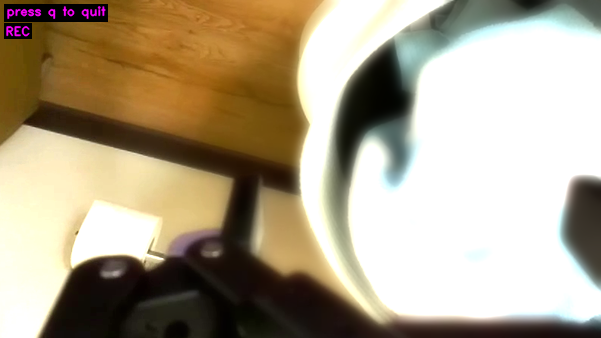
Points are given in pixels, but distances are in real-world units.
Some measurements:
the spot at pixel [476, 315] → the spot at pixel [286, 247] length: 73.2 centimeters
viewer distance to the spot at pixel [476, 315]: 45.6 centimeters
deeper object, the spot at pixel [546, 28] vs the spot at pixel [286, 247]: the spot at pixel [286, 247]
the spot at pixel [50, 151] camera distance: 119.5 centimeters
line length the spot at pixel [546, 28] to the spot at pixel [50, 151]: 104.8 centimeters
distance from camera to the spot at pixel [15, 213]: 101.4 centimeters
